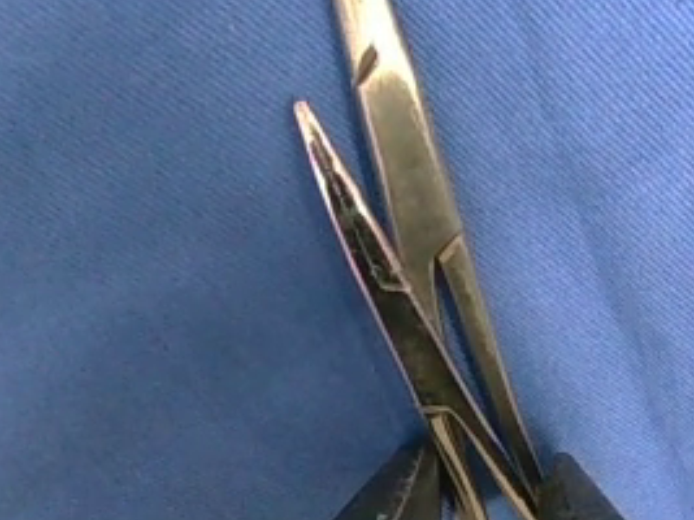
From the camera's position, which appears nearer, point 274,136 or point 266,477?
point 274,136

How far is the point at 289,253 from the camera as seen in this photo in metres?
0.121

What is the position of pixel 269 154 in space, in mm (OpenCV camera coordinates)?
(-8, -11, 114)

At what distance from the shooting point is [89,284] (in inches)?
4.70

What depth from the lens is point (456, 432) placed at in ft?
0.450

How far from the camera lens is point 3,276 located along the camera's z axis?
0.386 feet

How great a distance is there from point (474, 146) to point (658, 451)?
6.0 cm

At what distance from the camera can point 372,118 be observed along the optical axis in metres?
0.111

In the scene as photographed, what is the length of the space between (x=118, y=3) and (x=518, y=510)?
0.289 ft

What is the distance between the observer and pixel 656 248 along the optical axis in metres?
0.126

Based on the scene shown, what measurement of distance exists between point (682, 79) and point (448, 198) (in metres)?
0.030

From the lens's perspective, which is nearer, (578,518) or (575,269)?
(578,518)

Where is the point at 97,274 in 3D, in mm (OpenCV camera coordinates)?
(-27, 2, 119)

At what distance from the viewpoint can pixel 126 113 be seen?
0.359 feet

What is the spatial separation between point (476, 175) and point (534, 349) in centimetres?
2.8

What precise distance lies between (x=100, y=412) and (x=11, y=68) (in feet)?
0.143

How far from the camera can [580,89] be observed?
113 mm

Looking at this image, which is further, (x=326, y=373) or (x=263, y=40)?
(x=326, y=373)

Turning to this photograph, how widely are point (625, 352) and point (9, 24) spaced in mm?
84

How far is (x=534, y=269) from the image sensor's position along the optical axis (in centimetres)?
12.6

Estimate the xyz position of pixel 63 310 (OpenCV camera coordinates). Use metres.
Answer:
(-0.032, 0.006, 0.121)
